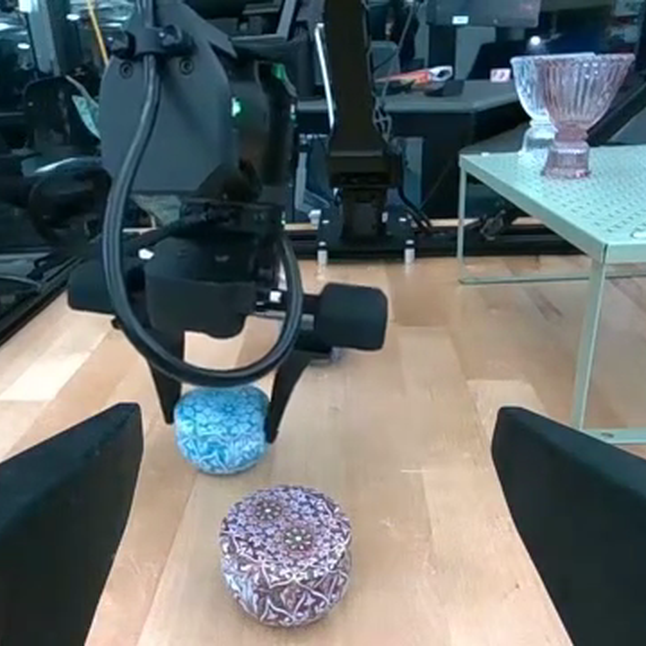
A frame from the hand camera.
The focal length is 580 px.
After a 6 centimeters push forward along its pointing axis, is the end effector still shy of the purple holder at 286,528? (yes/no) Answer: Yes
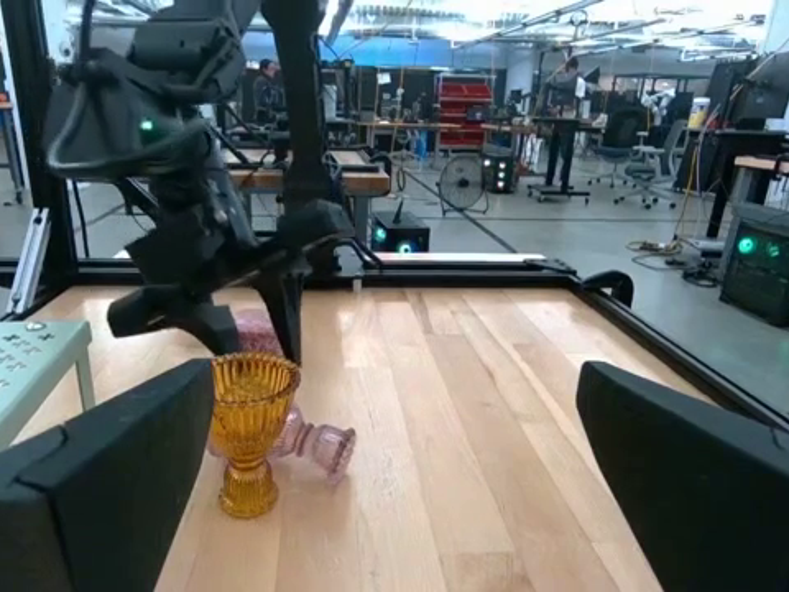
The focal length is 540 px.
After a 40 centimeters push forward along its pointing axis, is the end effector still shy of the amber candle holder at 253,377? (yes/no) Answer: No
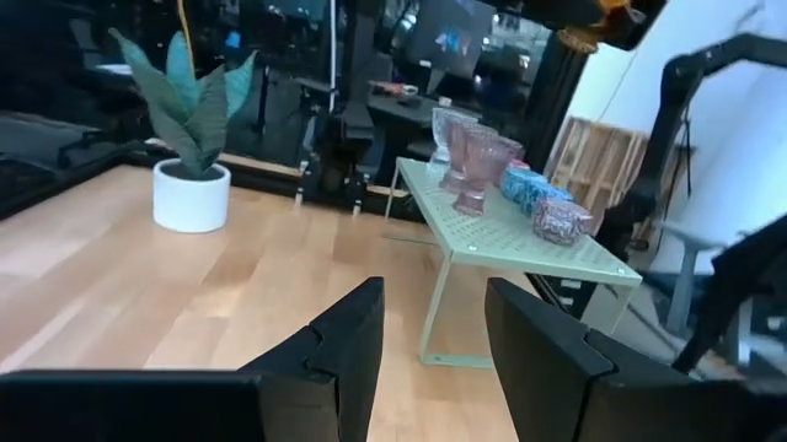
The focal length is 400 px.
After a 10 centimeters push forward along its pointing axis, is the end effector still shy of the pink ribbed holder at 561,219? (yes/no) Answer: Yes
